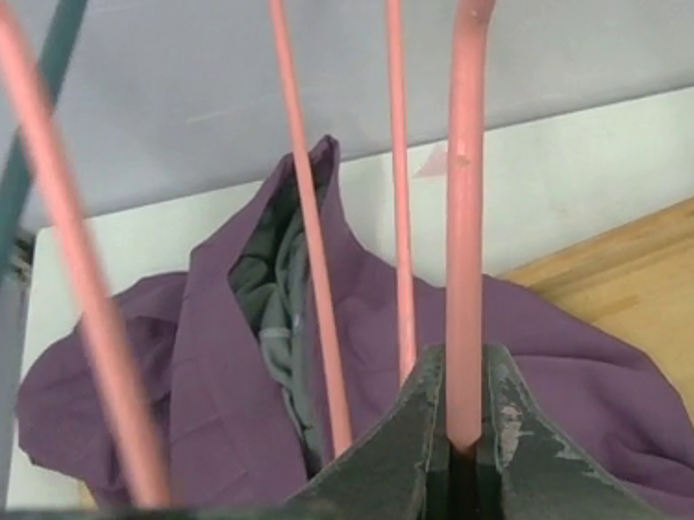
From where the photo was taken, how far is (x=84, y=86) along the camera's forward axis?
58.3cm

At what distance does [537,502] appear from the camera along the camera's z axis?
0.075 metres

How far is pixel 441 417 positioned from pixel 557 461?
0.021 metres

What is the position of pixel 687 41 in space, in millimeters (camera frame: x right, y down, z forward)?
(251, -162, 557)

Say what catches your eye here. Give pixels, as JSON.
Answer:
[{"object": "pink wire hanger", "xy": [470, 180]}]

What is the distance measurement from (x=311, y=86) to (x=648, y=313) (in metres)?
0.288

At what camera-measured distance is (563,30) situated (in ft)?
1.784

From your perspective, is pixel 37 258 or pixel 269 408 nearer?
pixel 269 408

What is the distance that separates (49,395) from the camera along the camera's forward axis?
22.97 inches

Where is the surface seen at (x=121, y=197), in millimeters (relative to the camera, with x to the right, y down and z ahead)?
(-183, -52, 702)

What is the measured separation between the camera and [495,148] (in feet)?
2.029

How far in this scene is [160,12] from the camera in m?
0.525

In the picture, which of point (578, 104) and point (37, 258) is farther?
point (37, 258)

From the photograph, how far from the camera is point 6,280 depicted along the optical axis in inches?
29.00

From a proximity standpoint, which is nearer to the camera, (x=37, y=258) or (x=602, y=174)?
(x=602, y=174)

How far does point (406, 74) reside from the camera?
577mm

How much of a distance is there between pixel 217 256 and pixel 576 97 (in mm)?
296

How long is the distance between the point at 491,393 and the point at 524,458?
0.081 ft
